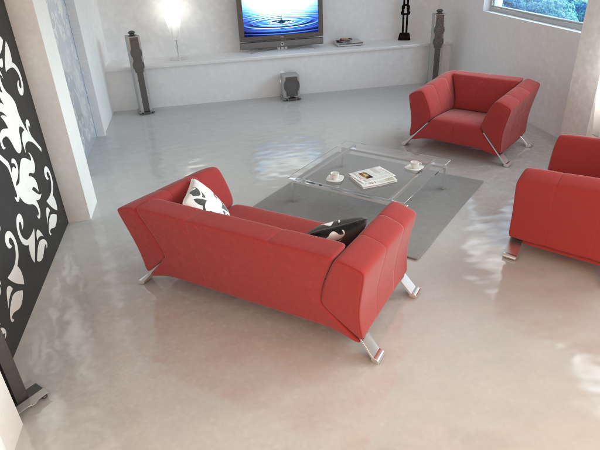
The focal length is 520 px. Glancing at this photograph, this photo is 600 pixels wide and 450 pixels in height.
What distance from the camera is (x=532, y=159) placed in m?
5.70

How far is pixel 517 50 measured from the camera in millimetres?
6815

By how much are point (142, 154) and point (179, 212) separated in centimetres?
334

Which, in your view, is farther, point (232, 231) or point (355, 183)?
point (355, 183)

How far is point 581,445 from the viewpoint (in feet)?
8.36

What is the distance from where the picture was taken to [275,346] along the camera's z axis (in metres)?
3.25

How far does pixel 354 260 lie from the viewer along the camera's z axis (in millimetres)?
2766

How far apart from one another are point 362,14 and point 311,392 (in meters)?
7.33

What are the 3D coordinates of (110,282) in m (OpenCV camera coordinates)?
(-1.44, 0.44, 3.95)

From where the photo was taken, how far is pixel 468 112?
604 centimetres

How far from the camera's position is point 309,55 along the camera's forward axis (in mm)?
8161

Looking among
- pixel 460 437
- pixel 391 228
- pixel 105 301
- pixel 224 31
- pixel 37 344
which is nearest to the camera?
pixel 460 437

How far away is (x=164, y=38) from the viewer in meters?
8.25

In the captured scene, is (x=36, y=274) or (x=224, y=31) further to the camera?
(x=224, y=31)

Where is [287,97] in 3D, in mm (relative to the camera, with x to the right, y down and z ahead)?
(-188, -1994, 8132)

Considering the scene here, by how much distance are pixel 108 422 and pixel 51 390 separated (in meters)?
0.47

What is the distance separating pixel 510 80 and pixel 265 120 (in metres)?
3.21

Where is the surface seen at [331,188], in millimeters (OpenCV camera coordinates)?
(283, -324, 4601)

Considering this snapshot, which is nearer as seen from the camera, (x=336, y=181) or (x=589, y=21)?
(x=336, y=181)

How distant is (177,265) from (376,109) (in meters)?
4.88

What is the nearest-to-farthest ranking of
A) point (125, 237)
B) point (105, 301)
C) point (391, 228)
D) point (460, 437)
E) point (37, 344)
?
point (460, 437), point (391, 228), point (37, 344), point (105, 301), point (125, 237)

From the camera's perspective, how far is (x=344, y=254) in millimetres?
2801

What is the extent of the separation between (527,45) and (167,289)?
5.49 m
